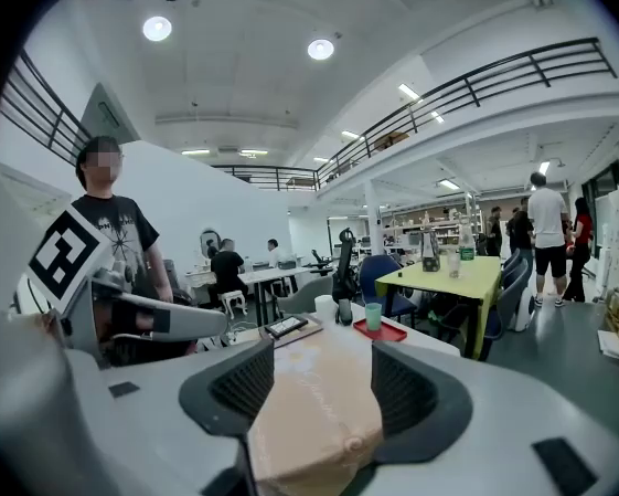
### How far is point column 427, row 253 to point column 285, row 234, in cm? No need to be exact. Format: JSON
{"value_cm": 292}

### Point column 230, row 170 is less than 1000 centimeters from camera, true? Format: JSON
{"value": true}

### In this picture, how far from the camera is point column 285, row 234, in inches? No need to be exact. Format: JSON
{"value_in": 140}

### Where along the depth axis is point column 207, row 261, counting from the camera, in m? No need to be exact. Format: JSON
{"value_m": 2.75}

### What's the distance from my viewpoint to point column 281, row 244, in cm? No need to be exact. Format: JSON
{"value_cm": 348}

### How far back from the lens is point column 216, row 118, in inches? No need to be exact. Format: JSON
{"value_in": 162}

